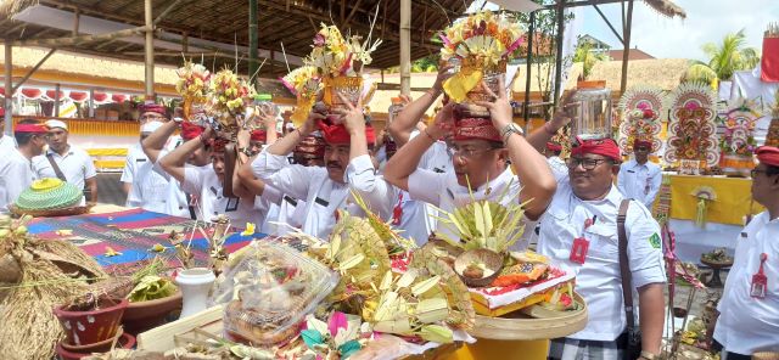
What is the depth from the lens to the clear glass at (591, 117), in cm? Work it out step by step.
Edge pixels: (591, 89), (591, 139)
True size across the line of sight ≈ 28.0 cm
Apparent size = 139 - 89 = 50 px
Focal length ≈ 560 px
Distance from the camera = focal length · true size / apparent size = 560 · 28.0 / 50 = 313.6 cm
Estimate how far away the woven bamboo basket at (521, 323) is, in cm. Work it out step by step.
Edge pixels: (472, 335), (587, 309)
True size across the line of sight ≈ 36.1 cm
Apparent size = √((587 - 472)² + (335 - 309)²) = 118 px
Distance from the camera = focal length · true size / apparent size = 560 · 36.1 / 118 = 171.3 cm
